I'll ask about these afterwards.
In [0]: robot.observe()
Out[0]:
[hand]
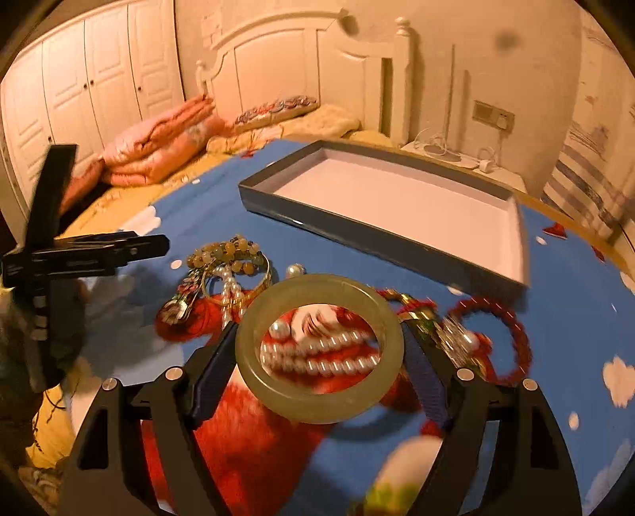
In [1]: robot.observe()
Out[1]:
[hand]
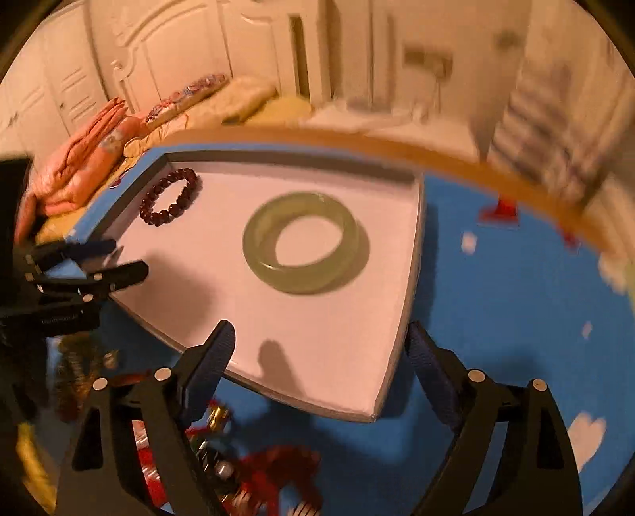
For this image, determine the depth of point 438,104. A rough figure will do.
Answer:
That's 0.67 metres.
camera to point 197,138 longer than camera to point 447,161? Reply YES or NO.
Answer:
YES
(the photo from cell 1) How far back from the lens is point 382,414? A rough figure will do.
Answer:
I'd say 0.11 metres.
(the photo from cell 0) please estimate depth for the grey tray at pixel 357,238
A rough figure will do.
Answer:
It's about 0.20 metres away.
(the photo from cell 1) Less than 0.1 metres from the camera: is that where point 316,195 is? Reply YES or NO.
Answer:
NO
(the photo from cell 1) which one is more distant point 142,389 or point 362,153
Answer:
Point 362,153, it's more distant.
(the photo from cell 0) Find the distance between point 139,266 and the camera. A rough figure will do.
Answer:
Point 139,266 sits about 0.21 metres away.
